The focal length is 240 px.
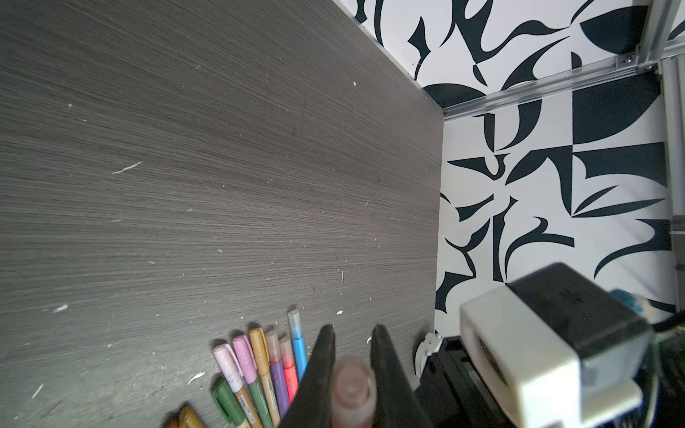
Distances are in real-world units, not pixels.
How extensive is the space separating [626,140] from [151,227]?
849 millimetres

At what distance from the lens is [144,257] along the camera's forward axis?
23.0 centimetres

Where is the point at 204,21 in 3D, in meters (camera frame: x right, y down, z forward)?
(-0.168, -0.194, 0.271)

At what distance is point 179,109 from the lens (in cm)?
25.2

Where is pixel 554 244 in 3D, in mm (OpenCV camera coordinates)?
(484, 89, 571)

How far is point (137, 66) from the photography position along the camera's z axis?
0.750 ft

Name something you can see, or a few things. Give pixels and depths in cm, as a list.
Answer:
- translucent reddish pen cap (352, 385): 6.9 cm

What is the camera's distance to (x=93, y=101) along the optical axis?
0.682 ft

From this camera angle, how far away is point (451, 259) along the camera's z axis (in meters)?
0.731

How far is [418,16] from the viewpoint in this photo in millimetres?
480

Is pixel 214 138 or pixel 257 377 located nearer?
pixel 214 138

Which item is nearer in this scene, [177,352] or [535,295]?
[535,295]

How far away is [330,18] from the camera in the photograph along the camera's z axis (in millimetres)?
410

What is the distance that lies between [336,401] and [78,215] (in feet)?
0.871

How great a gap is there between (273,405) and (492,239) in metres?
0.624

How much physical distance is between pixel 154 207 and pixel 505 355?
295 millimetres

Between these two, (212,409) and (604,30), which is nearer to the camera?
(212,409)

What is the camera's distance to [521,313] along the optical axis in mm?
82
